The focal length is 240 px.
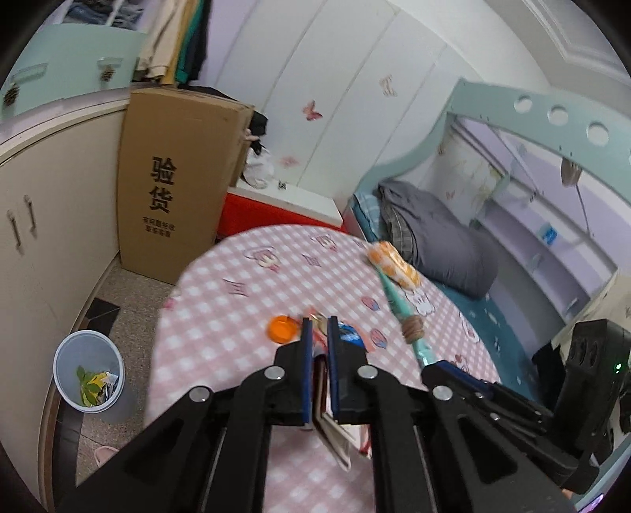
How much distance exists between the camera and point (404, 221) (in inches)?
46.68

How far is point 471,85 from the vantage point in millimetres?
1002

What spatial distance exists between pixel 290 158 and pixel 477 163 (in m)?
1.458

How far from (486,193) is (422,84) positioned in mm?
1116

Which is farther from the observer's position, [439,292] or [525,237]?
[525,237]

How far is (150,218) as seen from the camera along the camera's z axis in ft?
2.604

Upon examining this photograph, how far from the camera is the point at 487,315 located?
129.0 centimetres

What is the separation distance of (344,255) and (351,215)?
1.196 m

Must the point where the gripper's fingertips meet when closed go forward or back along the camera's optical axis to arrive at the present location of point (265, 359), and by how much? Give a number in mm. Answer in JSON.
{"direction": "forward", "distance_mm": 88}

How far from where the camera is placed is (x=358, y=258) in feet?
1.497

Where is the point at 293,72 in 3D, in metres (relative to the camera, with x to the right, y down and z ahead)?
(-0.140, -1.098, 1.072)

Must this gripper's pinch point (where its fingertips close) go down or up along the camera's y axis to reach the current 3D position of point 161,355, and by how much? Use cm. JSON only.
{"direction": "down", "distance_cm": 4.6}

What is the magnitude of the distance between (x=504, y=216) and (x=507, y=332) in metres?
0.965

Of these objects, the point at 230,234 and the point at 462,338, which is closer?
the point at 462,338

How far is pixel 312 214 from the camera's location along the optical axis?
1352mm

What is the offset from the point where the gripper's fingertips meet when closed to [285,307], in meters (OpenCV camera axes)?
(-0.038, 0.018, 0.153)

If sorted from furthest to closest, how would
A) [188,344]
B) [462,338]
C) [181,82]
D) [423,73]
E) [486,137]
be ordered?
[486,137] > [423,73] > [181,82] > [462,338] > [188,344]

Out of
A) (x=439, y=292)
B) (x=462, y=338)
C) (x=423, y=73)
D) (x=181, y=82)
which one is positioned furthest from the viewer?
(x=423, y=73)

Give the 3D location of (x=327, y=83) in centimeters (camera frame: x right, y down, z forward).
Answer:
(5.6, -105.8, 113.8)

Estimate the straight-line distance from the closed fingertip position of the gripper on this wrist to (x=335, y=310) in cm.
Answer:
19.1

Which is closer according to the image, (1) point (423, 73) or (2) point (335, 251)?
(2) point (335, 251)

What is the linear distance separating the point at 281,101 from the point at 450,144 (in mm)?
1206

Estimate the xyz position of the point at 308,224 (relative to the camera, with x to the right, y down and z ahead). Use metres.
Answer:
(-0.048, -0.220, 1.345)

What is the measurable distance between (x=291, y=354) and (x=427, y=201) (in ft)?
5.304

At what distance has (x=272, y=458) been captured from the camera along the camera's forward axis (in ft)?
0.476

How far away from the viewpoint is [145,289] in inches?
36.01

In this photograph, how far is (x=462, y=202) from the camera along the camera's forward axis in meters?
1.739
